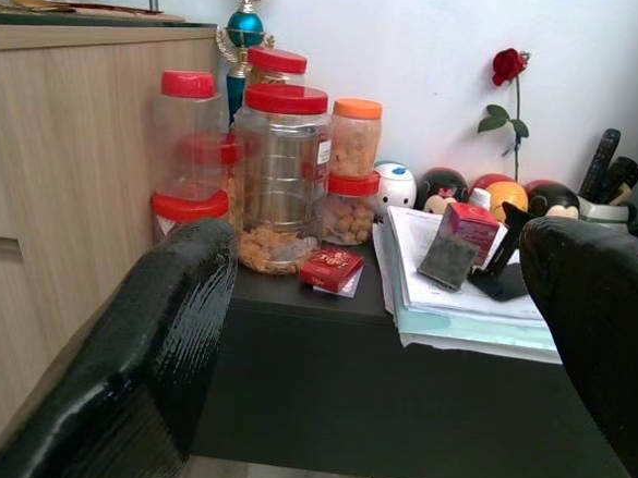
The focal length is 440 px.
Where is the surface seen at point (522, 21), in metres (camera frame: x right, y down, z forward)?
(0.362, -0.388, 0.776)

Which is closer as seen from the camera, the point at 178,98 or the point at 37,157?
the point at 37,157

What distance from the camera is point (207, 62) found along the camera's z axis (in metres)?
0.759

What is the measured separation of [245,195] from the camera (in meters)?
0.637

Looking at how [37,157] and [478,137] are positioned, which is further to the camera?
[478,137]

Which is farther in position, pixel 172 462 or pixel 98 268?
pixel 98 268

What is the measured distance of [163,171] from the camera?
0.577 metres

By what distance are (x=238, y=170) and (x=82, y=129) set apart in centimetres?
24.7

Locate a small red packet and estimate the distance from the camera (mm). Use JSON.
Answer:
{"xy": [332, 269], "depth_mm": 618}

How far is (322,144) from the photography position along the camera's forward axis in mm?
591

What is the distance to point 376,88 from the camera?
2.765ft

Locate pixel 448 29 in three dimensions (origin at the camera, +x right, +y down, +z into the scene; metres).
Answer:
(0.234, -0.378, 0.790)

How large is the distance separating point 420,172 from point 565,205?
274 mm

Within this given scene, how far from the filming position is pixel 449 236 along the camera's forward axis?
56.6cm

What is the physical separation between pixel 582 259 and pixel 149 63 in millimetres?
570

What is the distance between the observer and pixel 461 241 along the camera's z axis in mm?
557

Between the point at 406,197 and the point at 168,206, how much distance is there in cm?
42.9

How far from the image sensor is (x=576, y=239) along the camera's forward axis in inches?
3.21
